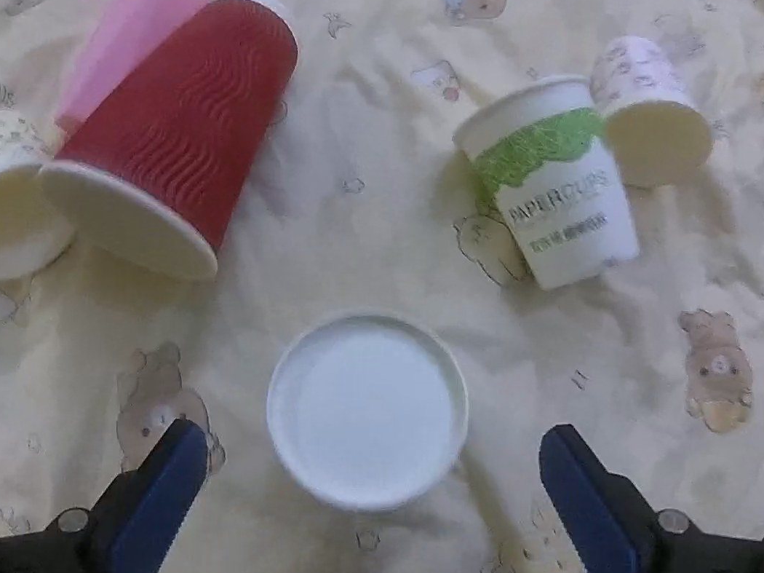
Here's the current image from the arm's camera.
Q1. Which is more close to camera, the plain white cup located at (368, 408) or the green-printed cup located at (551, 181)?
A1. plain white cup

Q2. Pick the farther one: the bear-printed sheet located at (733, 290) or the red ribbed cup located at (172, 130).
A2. bear-printed sheet

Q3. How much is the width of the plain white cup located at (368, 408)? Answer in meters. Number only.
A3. 0.053

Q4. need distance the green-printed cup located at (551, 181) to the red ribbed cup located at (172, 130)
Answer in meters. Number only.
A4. 0.147

